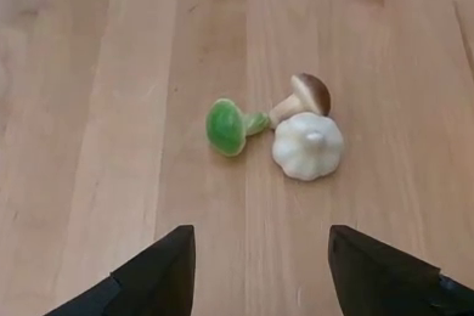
(1) Is the strip of image to the left of the small mushroom located at x=310, y=97 wider than the strip to its right?
Solution: yes
(2) If the picture were rotated 90 degrees clockwise, would the small mushroom located at x=310, y=97 appear below or above the green-capped mushroom located at x=231, y=127?
Solution: below
